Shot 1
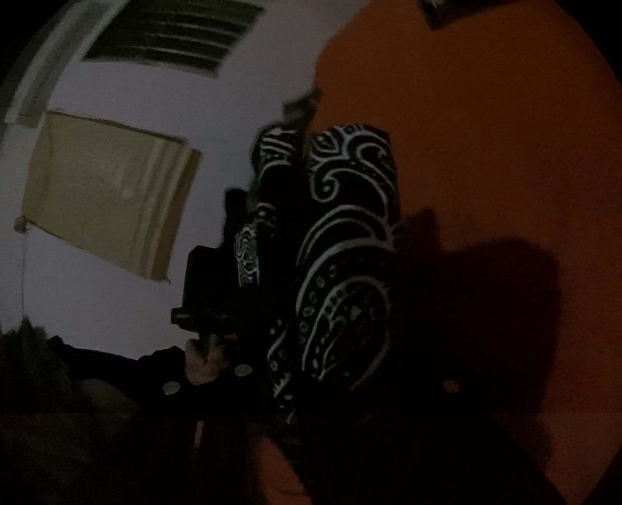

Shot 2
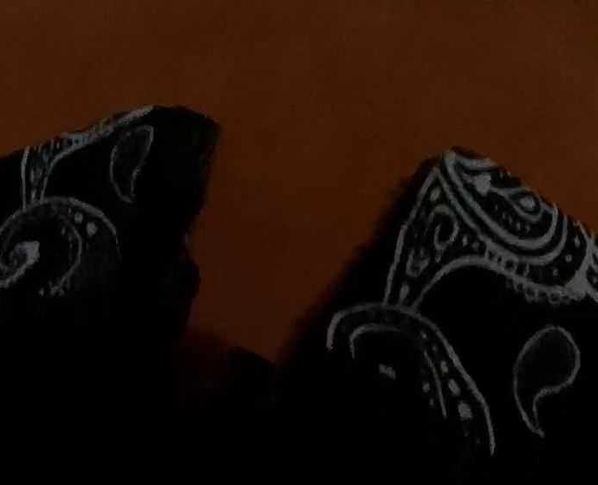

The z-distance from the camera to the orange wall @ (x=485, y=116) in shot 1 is 133 mm.
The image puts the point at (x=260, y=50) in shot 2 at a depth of 204 mm.
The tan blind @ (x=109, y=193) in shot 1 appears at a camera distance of 775 mm.
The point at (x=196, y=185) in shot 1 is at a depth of 937 mm.
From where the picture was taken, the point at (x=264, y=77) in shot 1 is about 924 mm away.
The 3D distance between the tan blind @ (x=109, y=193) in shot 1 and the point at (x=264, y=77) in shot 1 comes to 936 mm.
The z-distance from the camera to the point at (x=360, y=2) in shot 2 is 212 mm.
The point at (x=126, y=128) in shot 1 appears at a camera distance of 749 mm.
